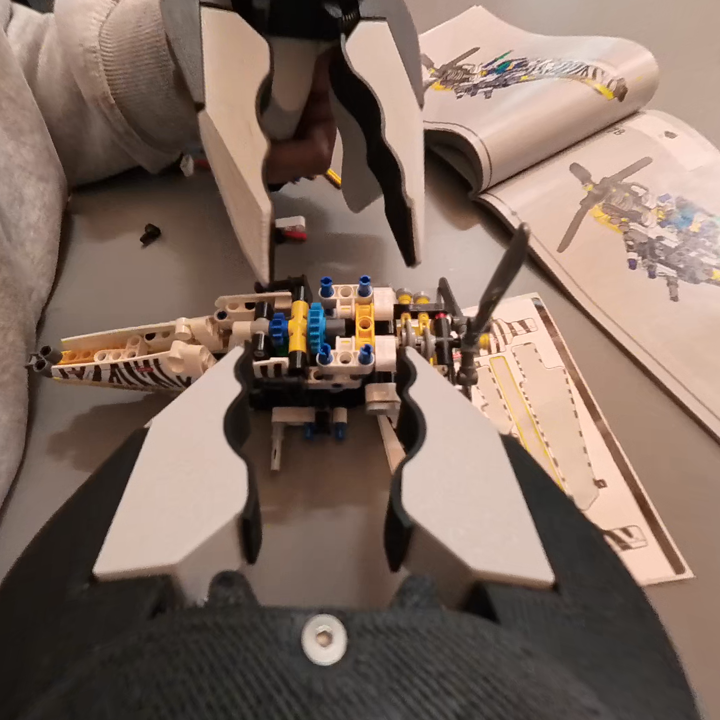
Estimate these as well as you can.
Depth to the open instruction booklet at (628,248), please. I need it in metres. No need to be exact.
0.23 metres.
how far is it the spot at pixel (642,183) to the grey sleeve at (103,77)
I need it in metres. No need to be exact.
0.34 metres.
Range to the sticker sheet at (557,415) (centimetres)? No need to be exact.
19 centimetres.
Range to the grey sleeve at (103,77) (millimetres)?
233 millimetres.
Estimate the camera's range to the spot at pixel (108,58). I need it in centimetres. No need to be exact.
23 centimetres.
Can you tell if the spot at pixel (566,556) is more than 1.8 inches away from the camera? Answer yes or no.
Yes.
